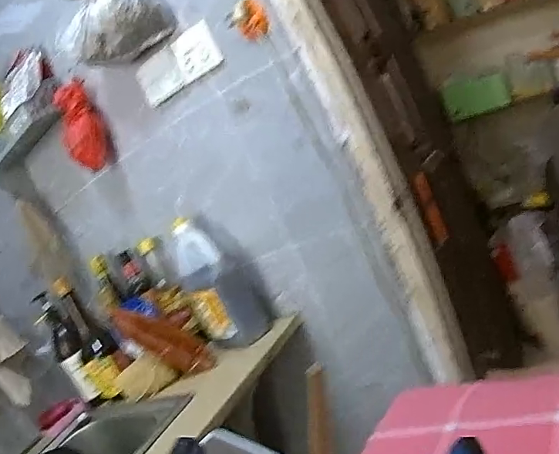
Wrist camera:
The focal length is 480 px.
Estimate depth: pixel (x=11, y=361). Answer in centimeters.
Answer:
Close to 86.9 centimeters.
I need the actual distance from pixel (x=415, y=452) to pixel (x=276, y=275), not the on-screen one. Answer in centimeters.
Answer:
It comes to 51.9 centimeters.
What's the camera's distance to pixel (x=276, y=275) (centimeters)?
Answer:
About 85.9 centimeters.
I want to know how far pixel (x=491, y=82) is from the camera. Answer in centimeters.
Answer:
Roughly 158.9 centimeters from the viewpoint.
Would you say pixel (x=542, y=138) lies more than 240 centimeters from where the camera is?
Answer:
no
